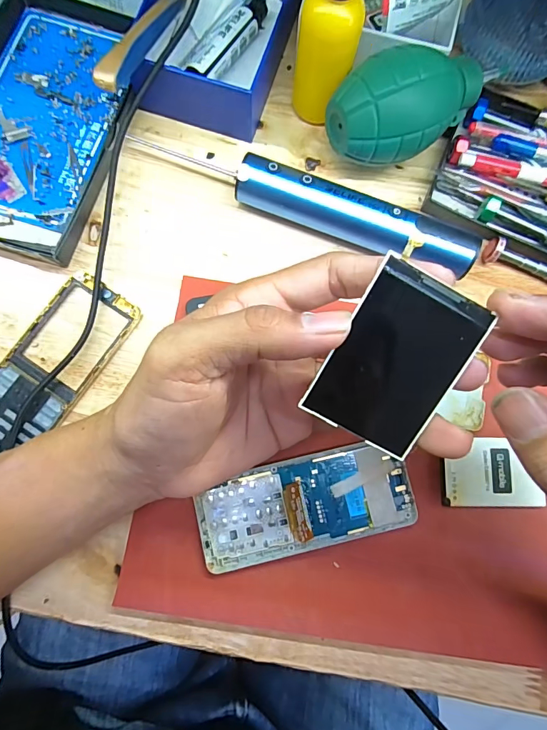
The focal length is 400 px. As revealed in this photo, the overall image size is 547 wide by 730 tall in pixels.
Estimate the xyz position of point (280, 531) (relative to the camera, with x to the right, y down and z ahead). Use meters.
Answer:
(0.004, 0.094, 0.225)

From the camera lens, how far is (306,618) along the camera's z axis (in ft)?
0.74

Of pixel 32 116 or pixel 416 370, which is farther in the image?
pixel 32 116

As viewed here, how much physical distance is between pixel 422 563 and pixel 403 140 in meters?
0.25

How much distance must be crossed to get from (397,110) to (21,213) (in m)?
0.24

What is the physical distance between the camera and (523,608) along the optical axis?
0.753 ft

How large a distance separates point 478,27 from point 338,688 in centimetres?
52.2

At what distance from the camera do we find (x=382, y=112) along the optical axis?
0.738 feet

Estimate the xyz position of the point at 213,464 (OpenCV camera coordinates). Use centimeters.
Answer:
(-2.7, 4.4, 17.8)

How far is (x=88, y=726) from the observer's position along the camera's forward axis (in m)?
0.32

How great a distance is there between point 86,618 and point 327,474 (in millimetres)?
158

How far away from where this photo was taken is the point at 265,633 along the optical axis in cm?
22.9

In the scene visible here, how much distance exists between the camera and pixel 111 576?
230mm

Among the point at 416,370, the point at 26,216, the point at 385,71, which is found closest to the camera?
the point at 416,370

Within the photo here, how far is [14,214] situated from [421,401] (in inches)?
10.48

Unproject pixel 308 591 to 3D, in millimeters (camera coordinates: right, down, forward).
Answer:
(20, 129, 227)

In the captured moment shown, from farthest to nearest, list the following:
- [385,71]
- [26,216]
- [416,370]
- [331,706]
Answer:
[331,706], [26,216], [385,71], [416,370]

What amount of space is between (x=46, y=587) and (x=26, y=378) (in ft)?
0.40

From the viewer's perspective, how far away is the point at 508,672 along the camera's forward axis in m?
0.23

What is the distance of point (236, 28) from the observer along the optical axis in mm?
266

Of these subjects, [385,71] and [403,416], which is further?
[385,71]

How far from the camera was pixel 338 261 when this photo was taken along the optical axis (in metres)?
0.16

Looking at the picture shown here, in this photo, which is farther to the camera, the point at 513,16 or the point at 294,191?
the point at 513,16
